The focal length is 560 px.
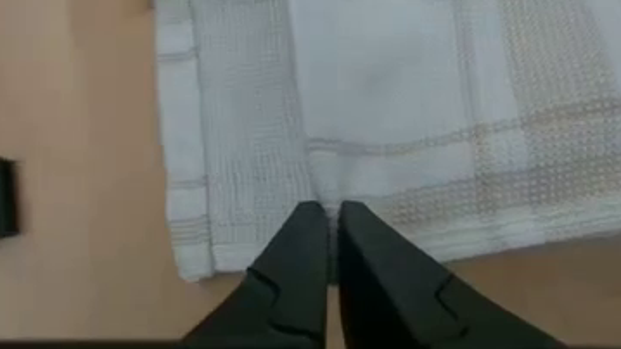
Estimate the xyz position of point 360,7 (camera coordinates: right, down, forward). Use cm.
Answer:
(1.3, -4.3, 14.4)

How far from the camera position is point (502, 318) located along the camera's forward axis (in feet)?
0.22

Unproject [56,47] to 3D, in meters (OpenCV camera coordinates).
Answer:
(-0.084, -0.042, 0.178)

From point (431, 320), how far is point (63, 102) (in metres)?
0.15

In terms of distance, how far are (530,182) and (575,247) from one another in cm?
1.9

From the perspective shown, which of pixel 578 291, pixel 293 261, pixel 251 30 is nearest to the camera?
pixel 293 261

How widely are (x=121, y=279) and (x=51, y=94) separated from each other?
6.5 cm

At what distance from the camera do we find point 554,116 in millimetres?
130

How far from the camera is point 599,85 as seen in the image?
12.8 cm

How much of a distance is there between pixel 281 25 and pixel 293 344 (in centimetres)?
12.5

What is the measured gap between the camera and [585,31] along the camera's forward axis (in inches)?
5.18

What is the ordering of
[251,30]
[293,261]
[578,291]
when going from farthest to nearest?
[251,30]
[578,291]
[293,261]

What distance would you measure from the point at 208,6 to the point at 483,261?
0.10 m

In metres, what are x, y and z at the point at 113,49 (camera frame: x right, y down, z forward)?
(-0.062, -0.039, 0.171)

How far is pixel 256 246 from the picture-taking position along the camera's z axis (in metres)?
0.15

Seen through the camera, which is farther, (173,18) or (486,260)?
(173,18)

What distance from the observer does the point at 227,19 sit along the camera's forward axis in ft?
0.51

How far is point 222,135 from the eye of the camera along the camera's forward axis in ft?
0.51

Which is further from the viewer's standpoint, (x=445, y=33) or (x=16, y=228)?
(x=16, y=228)

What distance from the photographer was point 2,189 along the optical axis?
0.17m

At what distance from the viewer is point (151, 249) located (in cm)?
16.3
